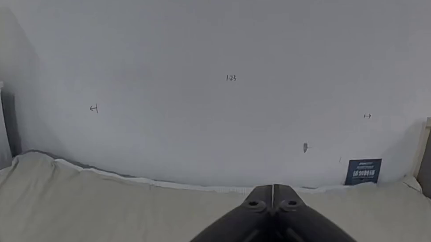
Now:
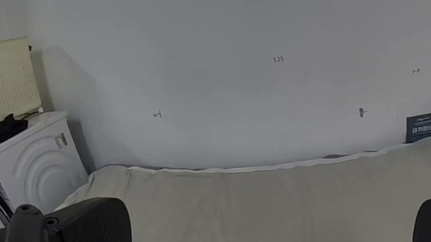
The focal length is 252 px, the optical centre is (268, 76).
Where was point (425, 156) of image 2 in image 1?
[363, 200]
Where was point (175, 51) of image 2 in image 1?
[125, 46]
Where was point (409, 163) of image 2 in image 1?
[346, 204]
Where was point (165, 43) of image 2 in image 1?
[117, 35]
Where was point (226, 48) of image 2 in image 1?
[179, 55]
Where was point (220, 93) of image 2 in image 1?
[164, 100]
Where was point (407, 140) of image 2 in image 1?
[347, 182]
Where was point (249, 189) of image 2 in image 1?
[177, 207]
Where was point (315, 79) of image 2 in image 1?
[264, 106]
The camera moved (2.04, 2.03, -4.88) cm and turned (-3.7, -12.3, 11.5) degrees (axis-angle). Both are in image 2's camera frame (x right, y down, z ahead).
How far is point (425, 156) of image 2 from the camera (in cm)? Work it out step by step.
Match in image 1: (363, 200)
Lens distortion: too large to triangulate
Depth by eye ≈ 87.7 cm
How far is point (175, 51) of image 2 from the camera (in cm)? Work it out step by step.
Match in image 1: (125, 46)
Lens distortion: too large to triangulate
Depth by eye ≈ 110.2 cm
